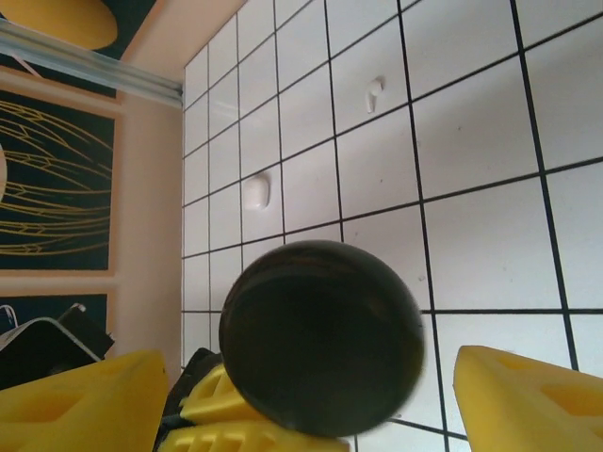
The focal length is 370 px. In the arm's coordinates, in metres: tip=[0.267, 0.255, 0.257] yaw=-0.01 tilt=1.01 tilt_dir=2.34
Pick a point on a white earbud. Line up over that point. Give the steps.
White earbud: pixel (375, 91)
Going straight down, the gripper lands at: (309, 367)
Gap right in the image ≈ -0.145 m (measured parallel to the ground, though from here the point appears right of the landing spot)
Gap up in the image ≈ 0.233 m
Image right, in the arm's axes = (cos(yaw), sin(yaw)) = (cos(-0.01), sin(-0.01)) = (1.000, -0.010)
Image up, in the arm's axes = (-sin(yaw), cos(yaw)) = (0.010, 1.000)
Move = gap right · image right + gap up · image up = -0.145 · (1.000, -0.010) + 0.233 · (0.010, 1.000) = (-0.143, 0.234) m
Target = tip + move = (0.267, 0.255) + (-0.143, 0.234) = (0.124, 0.489) m
Distance to move = √((-0.143)² + 0.234²) = 0.274 m
Lined up to begin with (within 0.02 m)? 0.274 ≥ 0.02, so no
